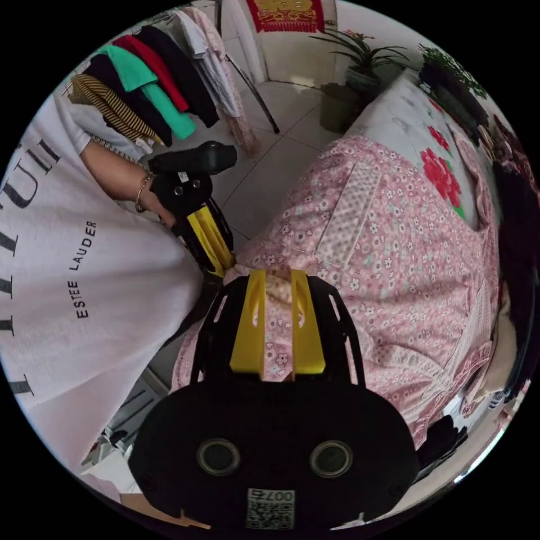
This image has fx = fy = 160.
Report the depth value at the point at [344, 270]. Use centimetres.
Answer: roughly 17.3 cm
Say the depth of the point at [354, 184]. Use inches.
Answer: roughly 6.7 in
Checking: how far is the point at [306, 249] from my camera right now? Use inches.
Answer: roughly 7.3 in
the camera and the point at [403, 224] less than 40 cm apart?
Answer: yep
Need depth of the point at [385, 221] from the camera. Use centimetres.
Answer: roughly 16.0 cm
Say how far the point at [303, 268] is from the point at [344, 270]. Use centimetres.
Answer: roughly 4.9 cm
